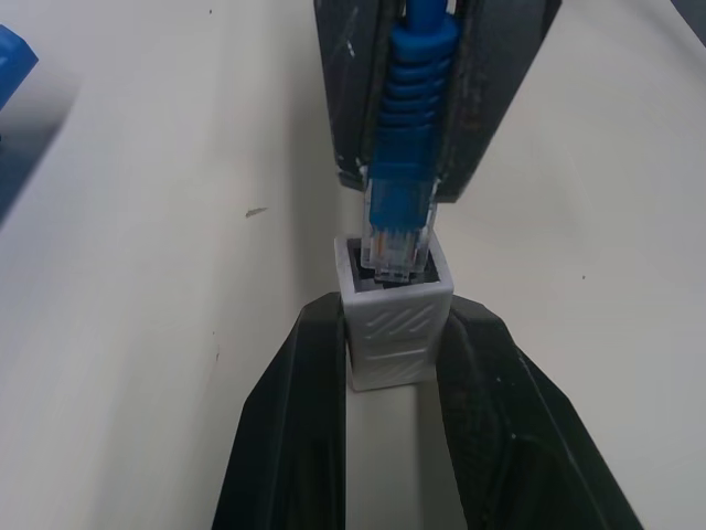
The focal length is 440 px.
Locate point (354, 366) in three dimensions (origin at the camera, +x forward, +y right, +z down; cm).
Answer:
(9.1, 0.0, 2.1)

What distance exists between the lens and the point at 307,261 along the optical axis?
12.3cm

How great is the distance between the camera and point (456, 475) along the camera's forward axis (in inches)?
2.96

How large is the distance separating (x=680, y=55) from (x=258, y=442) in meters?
0.21

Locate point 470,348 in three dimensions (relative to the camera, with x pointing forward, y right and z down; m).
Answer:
(0.070, 0.019, 0.013)

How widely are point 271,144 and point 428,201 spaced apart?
0.338ft

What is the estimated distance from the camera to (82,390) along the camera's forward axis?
10.5cm

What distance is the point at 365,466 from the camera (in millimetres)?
90

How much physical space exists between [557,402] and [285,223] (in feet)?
0.30

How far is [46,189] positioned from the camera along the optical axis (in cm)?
14.7

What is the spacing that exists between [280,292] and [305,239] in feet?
0.06

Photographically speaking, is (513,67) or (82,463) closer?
(513,67)

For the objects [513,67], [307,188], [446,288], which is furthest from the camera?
[307,188]

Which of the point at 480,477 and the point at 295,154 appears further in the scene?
the point at 295,154

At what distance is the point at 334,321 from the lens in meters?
0.08

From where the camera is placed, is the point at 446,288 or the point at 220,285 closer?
the point at 446,288

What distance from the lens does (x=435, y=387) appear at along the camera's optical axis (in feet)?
0.32

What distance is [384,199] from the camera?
0.214 feet

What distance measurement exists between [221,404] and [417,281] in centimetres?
5.6

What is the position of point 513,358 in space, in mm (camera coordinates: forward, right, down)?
(68, 25, 14)

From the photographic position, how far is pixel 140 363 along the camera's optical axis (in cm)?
10.8

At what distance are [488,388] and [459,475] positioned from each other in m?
0.02

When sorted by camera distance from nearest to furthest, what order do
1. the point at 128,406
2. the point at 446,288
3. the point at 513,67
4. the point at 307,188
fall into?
the point at 513,67 < the point at 446,288 < the point at 128,406 < the point at 307,188
